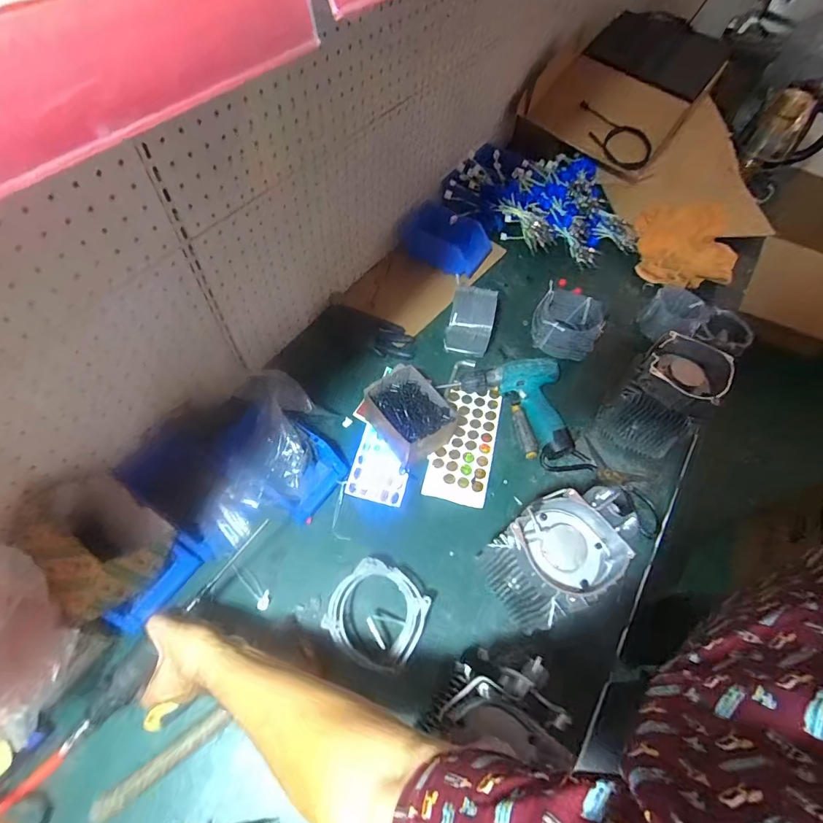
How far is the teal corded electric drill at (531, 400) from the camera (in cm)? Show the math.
Edges: (458, 377), (572, 450)
Actual span ≈ 25.7 cm
Apparent span = √((572 - 458)² + (450 - 377)²) = 135 px
Focal length ≈ 430 px
Distance from the camera = focal length × actual span / apparent span = 430 × 25.7 / 135 = 81.9 cm
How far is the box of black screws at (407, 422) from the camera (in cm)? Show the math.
Edges: (377, 380), (439, 448)
Actual span ≈ 16.2 cm
Apparent span = √((439 - 377)² + (448 - 380)²) = 92 px
Distance from the camera = focal length × actual span / apparent span = 430 × 16.2 / 92 = 75.7 cm
